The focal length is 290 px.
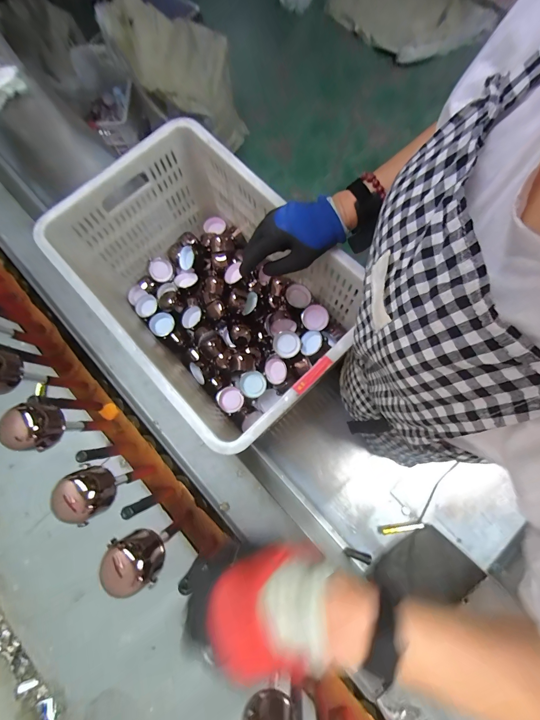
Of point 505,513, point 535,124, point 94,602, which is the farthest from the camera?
point 505,513

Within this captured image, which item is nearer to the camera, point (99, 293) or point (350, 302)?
point (350, 302)

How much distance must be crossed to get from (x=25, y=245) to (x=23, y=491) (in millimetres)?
508

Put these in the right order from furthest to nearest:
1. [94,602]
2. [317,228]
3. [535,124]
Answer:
[94,602]
[317,228]
[535,124]

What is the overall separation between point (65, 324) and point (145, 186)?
33.8 cm

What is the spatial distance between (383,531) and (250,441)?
0.455 metres

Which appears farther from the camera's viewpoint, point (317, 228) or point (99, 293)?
point (99, 293)

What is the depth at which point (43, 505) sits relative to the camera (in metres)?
0.555

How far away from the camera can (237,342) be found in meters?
0.684

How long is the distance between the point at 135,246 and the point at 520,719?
88.2cm

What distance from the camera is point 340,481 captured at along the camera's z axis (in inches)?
27.76

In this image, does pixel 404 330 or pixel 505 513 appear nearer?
pixel 404 330

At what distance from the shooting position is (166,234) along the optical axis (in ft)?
2.441

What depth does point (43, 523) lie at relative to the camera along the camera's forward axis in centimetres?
54.3

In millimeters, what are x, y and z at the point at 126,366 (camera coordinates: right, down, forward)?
(-295, 13, 610)

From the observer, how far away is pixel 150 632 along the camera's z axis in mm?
494

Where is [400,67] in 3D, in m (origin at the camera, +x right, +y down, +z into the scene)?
(0.865, -1.925, 1.911)

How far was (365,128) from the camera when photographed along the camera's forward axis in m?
1.707

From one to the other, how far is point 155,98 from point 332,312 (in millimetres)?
1494

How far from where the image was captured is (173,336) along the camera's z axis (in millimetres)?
705

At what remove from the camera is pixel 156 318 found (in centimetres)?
70.2

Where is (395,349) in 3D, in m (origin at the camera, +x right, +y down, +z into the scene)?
(0.101, -0.008, 0.232)

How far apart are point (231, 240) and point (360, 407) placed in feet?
1.620
